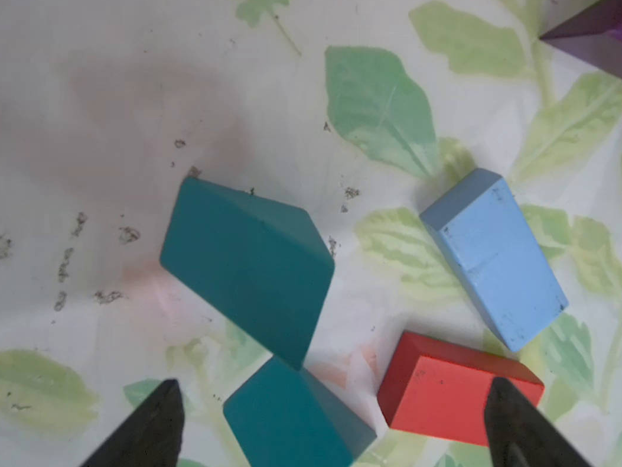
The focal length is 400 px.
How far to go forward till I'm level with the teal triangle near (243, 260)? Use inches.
About 1.0 in.
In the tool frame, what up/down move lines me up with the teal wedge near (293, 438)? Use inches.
Down 1.7 in.
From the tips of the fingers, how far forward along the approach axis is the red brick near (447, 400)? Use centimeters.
About 3.5 cm.
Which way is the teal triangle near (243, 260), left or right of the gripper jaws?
Left.
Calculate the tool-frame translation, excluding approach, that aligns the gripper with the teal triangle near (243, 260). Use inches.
Left 1.0 in; up 0.8 in.
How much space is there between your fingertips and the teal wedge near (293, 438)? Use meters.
About 0.049 m.
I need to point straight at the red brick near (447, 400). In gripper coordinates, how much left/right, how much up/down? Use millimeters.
Right 40 mm; down 48 mm.
